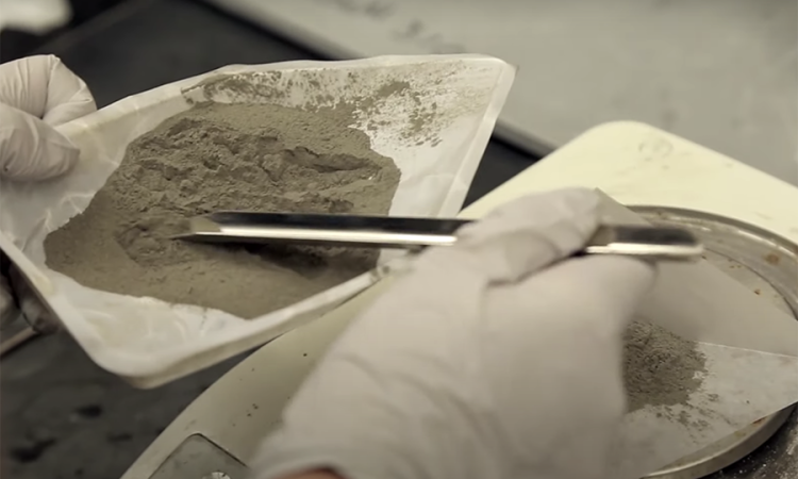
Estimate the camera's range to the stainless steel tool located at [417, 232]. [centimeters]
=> 41.2cm
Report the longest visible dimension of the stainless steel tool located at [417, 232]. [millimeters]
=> 165mm
